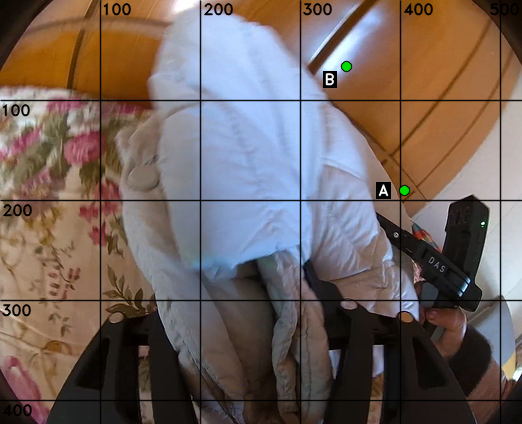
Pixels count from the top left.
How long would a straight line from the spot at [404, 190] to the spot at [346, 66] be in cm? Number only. 54.4
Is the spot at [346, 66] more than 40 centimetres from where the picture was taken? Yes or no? No
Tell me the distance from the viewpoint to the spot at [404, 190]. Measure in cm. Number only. 60.2
